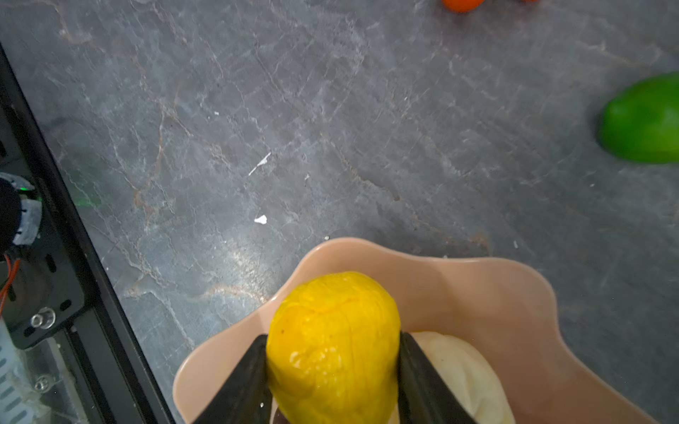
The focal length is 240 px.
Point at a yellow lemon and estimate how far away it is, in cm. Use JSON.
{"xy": [336, 323], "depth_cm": 7.5}
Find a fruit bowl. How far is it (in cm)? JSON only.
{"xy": [486, 301], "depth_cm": 13.4}
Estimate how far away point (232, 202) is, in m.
0.200
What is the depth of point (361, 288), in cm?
8.6
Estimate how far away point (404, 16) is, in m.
0.204
